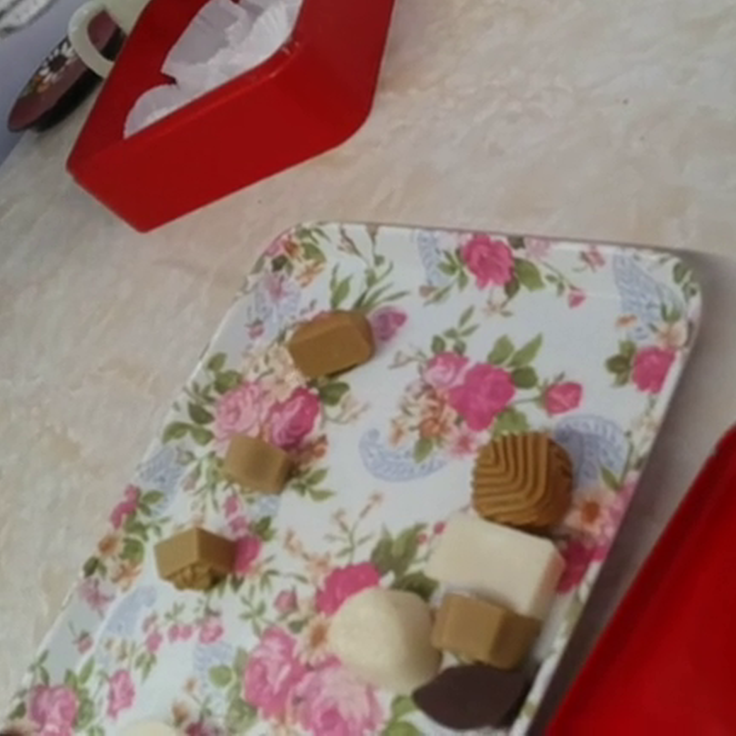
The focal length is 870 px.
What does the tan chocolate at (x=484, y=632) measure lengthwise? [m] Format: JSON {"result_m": 0.026}
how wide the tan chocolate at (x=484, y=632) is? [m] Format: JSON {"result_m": 0.015}
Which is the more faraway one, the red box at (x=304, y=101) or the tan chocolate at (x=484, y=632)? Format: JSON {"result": "red box"}
